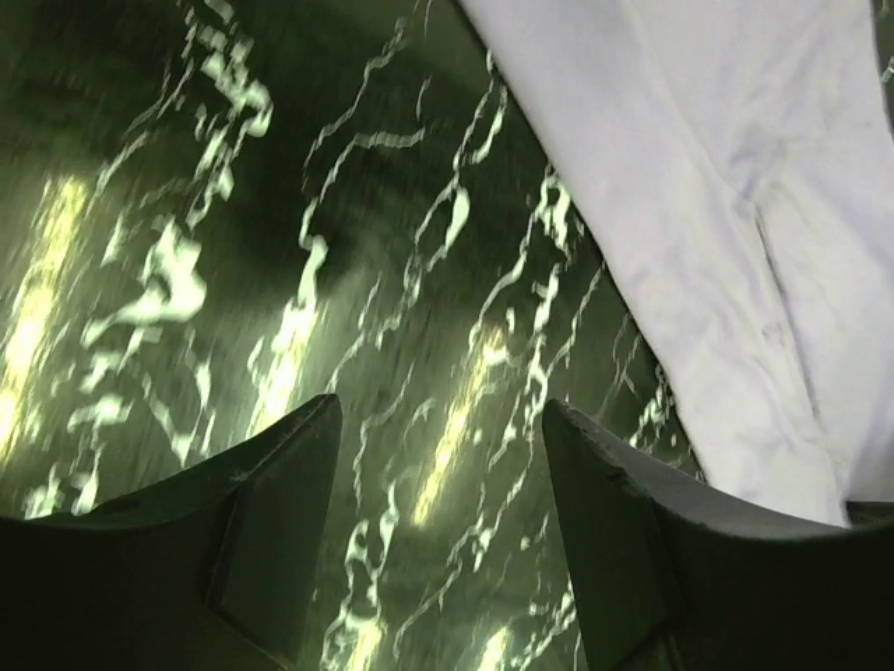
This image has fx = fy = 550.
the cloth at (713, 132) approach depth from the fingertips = 207mm.
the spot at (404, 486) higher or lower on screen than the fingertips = Lower.
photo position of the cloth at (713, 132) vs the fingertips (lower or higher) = Higher.
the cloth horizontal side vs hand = Right.
